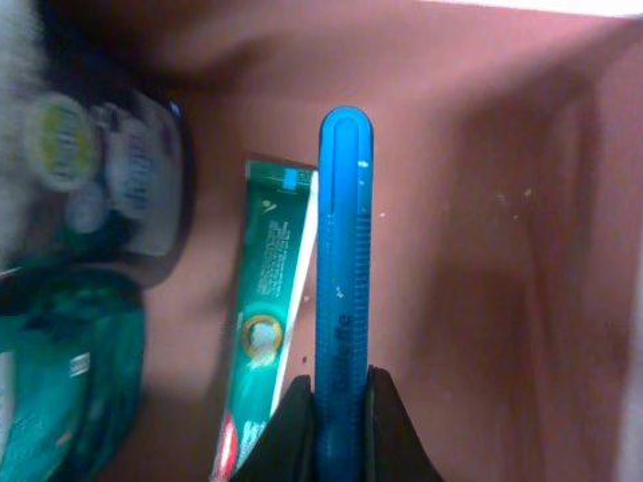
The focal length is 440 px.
Input: Which is nearest the camera out of point (153,230) and point (303,155)? Use a full sentence.
Output: Of point (153,230) and point (303,155), nearest the camera position is point (153,230).
Input: Taking depth into account, what's the distance between point (153,230) and point (303,155)? (Unit: metres) Use a full sentence.
Output: distance from point (153,230) to point (303,155) is roughly 0.070 metres
Input: Compute the depth of point (85,114) in camera coordinates. (Unit: metres) Use a full sentence.
Output: The camera is separated from point (85,114) by 0.117 metres.
Input: Depth comparison between point (44,343) and point (291,129): which is farther? Use a full sentence.
Output: Of point (44,343) and point (291,129), the one farther from the camera is point (291,129).
